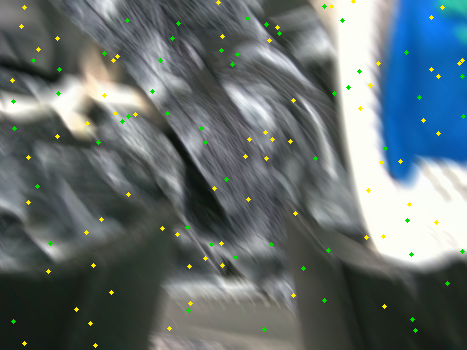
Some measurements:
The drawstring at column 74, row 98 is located 12.6 centimetres from the end effector's fingertips.
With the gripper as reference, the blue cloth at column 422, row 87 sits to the right.
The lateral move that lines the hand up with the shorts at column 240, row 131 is 0.6 centimetres right.
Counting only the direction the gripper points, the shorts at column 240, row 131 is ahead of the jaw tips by 4.9 centimetres.
